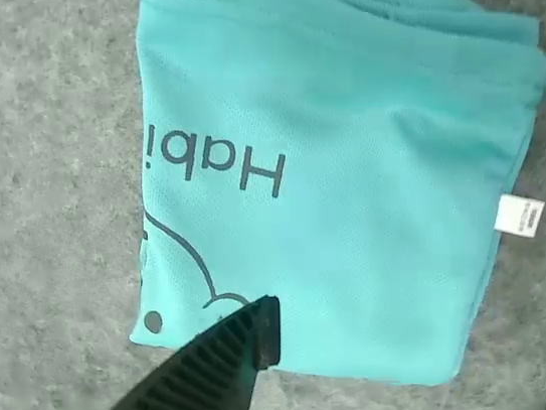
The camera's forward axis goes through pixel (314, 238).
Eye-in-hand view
[request] Determine the 3D coordinates of the white tag in the camera frame, defined as x right, y down, z forward, and express them in millimeters.
[reply] 88, -10, 195
